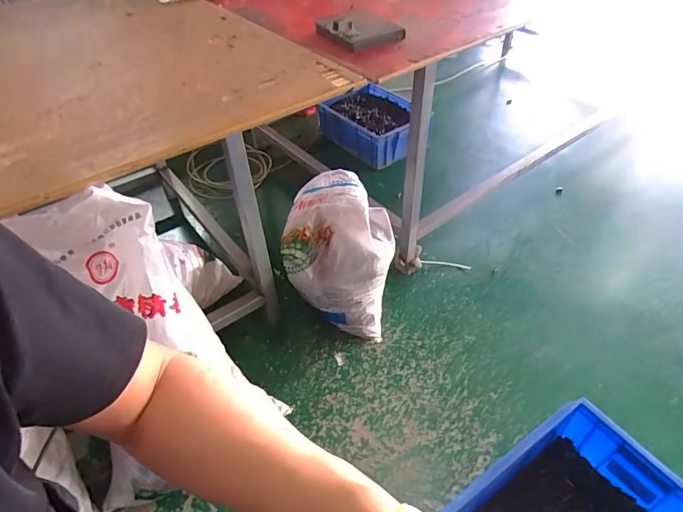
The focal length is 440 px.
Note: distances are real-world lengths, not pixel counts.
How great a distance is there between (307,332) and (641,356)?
978 mm

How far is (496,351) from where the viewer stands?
4.270ft

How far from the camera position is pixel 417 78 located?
1.034 m

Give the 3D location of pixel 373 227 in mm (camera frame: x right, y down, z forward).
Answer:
(103, -91, 1391)

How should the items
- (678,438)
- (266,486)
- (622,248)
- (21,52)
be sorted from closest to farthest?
(266,486) → (678,438) → (21,52) → (622,248)

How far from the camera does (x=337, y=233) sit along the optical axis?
1330 millimetres

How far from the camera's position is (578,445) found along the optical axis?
3.455 feet

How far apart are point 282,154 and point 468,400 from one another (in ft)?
4.448

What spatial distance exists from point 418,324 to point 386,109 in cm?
124.0

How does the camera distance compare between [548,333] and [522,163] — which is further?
[522,163]

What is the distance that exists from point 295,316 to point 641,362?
1.014 m

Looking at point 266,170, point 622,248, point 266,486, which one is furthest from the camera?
point 266,170

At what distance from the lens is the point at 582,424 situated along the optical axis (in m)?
1.010

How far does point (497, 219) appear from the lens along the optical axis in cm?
168.8

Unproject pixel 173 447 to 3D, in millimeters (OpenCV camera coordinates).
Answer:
(-134, 153, 350)

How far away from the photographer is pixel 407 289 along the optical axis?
1.490 metres

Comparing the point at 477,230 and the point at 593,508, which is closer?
the point at 593,508

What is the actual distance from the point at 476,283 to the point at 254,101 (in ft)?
3.264

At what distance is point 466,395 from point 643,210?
4.141ft

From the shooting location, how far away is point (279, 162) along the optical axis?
2084mm

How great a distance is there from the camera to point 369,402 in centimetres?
119.4

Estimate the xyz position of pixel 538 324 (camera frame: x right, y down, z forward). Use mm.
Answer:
(603, 211, 1345)

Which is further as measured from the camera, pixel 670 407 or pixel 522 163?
pixel 522 163
